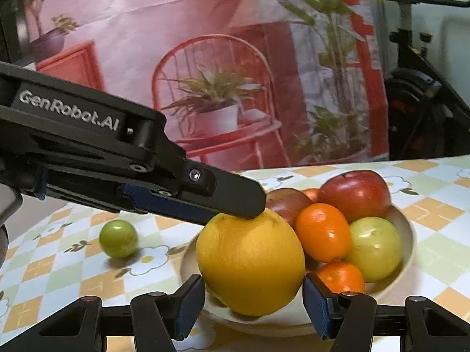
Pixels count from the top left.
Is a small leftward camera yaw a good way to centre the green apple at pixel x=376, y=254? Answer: no
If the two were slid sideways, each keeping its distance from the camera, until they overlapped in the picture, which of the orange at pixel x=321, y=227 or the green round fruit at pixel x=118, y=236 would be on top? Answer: the orange
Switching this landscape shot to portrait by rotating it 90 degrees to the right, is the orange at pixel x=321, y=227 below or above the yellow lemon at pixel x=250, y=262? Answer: below
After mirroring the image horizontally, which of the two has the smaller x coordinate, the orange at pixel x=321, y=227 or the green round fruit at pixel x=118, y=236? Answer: the orange
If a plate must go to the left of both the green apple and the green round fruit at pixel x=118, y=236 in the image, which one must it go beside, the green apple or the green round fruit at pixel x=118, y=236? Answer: the green round fruit
